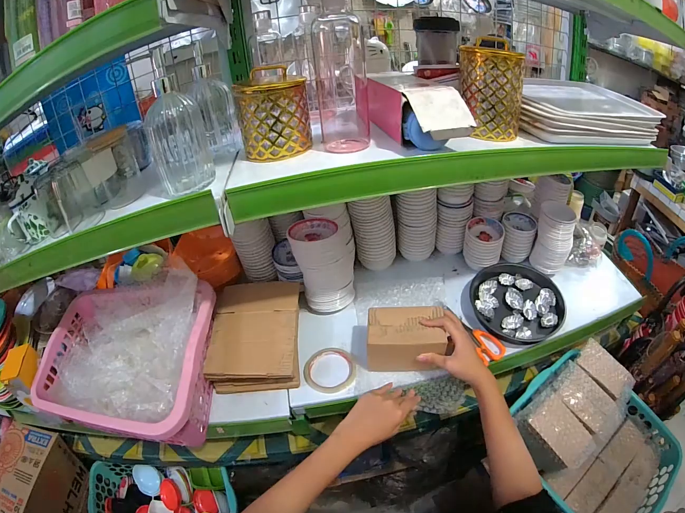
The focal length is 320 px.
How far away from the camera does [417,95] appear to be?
353 millimetres

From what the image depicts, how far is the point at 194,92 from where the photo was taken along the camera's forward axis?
15.02 inches

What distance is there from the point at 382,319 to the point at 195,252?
495 mm

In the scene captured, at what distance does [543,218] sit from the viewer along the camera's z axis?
61.9cm

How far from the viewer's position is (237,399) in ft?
1.730

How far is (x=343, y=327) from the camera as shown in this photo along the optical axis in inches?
25.11

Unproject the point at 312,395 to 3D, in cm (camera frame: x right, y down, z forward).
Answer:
(-5.4, 24.2, 52.6)

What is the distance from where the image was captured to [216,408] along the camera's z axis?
0.512 meters

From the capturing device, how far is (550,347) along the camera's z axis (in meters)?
0.540

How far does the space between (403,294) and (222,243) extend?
461mm

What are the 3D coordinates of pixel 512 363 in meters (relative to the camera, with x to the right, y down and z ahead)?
(0.321, 0.206, 0.532)

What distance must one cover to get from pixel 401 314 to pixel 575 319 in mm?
387

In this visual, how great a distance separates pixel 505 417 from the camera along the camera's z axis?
40.1 centimetres

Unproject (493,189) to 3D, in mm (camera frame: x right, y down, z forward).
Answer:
(332, -150, 652)

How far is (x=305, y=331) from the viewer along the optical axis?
637mm
